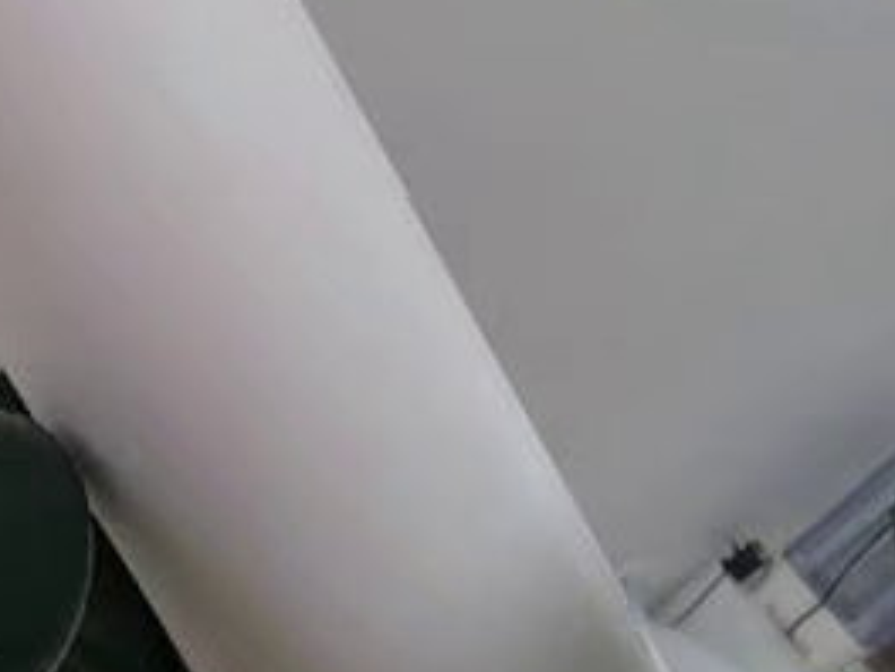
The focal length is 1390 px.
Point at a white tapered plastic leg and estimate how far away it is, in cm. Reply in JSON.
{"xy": [103, 106], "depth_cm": 8.7}
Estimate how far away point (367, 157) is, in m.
0.097
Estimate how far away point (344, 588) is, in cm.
9.1
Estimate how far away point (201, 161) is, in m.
0.088
